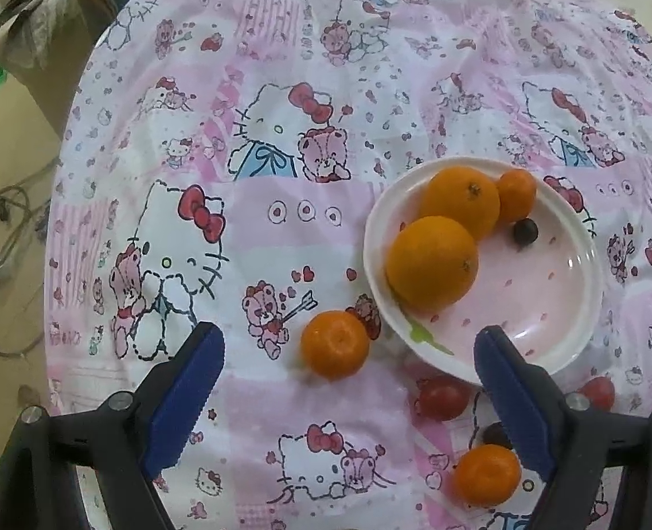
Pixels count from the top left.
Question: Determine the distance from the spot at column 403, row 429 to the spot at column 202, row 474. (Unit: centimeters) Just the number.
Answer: 13.4

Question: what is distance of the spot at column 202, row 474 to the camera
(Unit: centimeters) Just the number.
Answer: 18.4

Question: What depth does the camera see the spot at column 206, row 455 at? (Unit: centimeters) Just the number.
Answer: 19.0

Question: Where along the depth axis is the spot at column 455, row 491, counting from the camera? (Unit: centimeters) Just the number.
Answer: 19.2

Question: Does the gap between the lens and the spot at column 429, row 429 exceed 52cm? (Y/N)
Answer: N

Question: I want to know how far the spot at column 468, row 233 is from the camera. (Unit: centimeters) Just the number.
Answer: 22.4

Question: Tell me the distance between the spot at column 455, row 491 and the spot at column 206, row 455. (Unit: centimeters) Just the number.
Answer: 16.3

